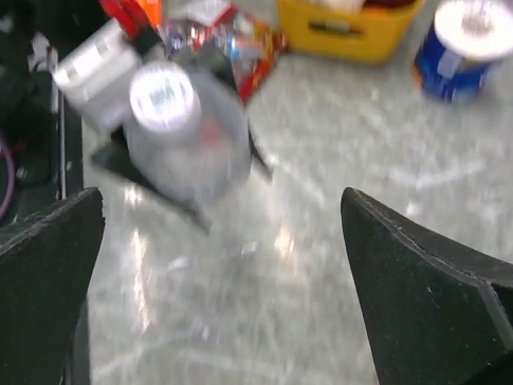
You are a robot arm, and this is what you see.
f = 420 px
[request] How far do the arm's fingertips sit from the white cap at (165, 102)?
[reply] about 61 millimeters
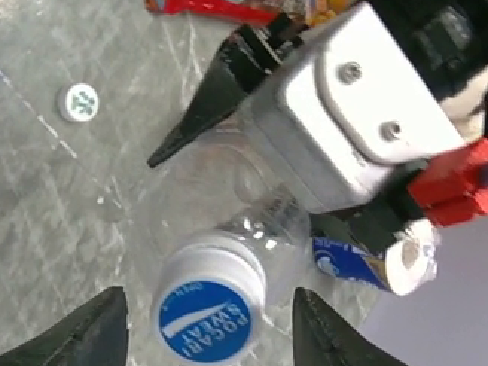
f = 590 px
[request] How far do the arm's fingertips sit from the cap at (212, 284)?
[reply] about 6 millimeters
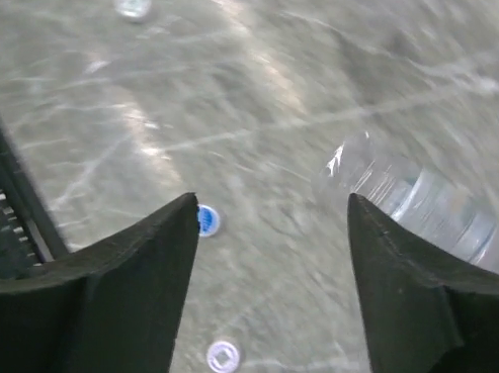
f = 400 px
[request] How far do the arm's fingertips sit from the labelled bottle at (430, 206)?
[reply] about 271 millimeters
